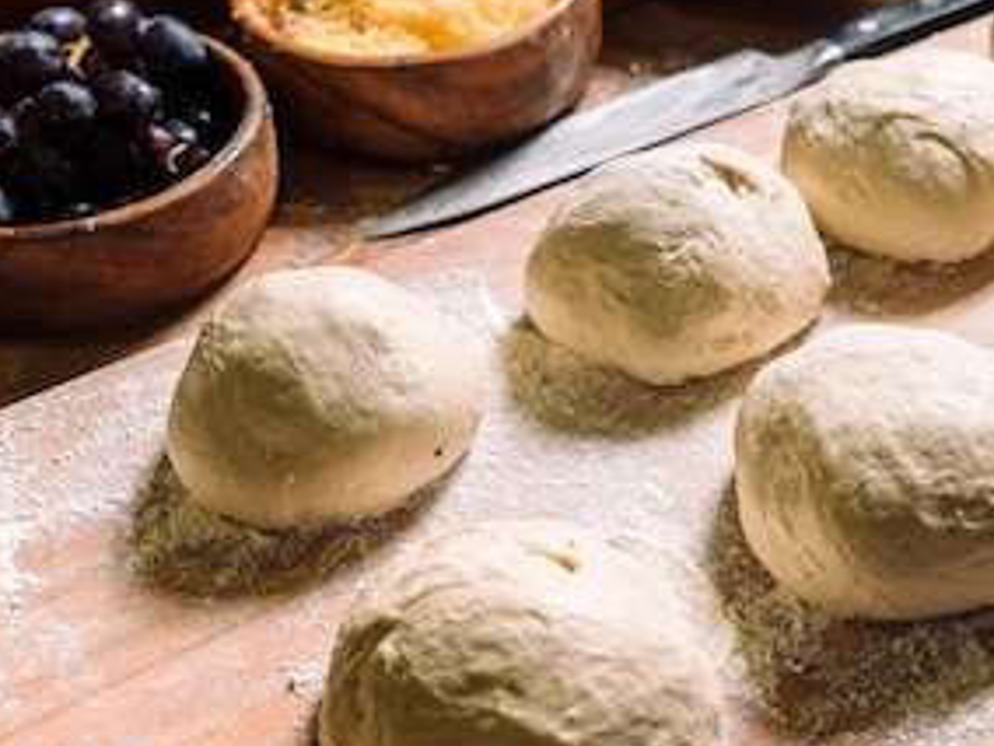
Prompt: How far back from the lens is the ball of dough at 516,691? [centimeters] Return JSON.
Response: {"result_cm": 64.7}

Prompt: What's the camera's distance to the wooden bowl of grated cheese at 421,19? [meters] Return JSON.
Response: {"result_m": 0.880}

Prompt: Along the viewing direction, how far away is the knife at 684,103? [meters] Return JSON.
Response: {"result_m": 0.895}

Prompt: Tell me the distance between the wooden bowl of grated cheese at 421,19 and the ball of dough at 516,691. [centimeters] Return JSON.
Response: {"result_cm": 32.4}

